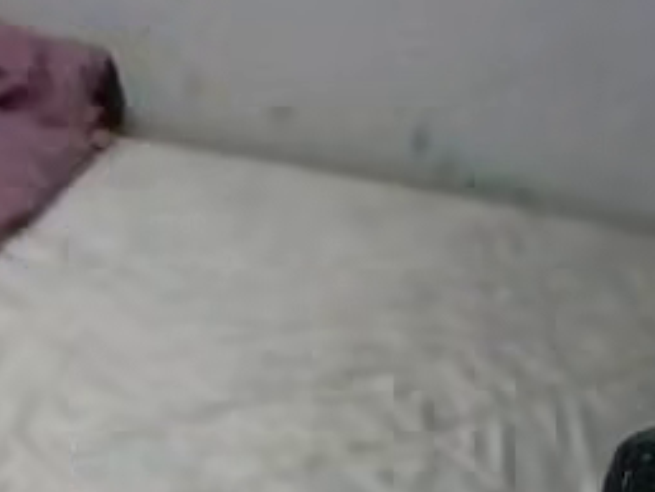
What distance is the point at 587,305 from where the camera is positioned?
3.638 ft

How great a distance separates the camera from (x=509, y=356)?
0.974 metres

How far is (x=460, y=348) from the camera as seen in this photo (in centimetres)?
96.9

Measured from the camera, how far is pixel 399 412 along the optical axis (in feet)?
2.793

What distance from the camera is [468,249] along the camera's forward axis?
119.6 centimetres

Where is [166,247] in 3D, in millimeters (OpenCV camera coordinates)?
(-169, 3, 1072)

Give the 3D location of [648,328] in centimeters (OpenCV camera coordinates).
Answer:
(32.5, 8.7, 108.0)

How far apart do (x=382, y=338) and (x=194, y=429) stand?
0.807ft

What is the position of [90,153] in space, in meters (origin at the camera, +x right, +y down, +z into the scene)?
(-0.289, -0.110, 1.253)

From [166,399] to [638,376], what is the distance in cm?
45.1

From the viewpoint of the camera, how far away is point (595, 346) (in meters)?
1.021

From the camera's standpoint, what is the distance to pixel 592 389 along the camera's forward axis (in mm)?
940

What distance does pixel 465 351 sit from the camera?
965 mm

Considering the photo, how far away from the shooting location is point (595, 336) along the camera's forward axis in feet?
3.430
